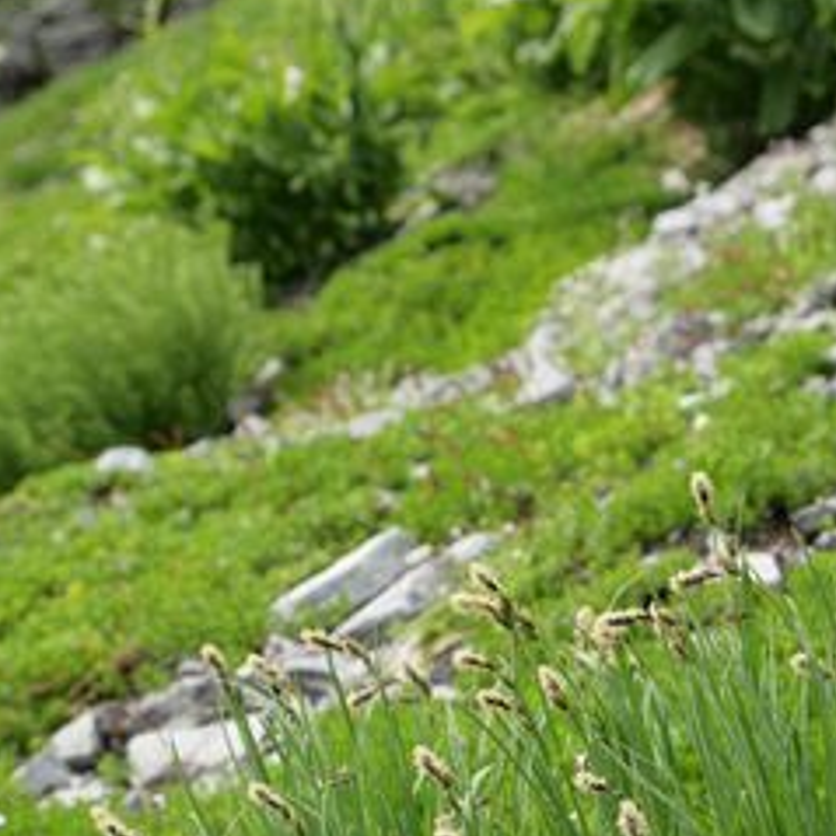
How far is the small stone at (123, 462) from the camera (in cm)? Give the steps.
Opposite edges: (93, 465), (154, 461)
Physical size ≈ 36.4 cm
Size in the image = √((154 - 93)² + (465 - 461)²) = 61 px
Focal length ≈ 1850 px
Depth = focal length · physical size / size in the image = 1850 · 36.4 / 61 = 1103.9 cm
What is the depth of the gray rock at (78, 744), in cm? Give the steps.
Opposite edges: (44, 751), (97, 711)
Physical size ≈ 28.4 cm
Size in the image = √((97 - 44)² + (751 - 711)²) = 66 px
Depth = focal length · physical size / size in the image = 1850 · 28.4 / 66 = 796.1 cm
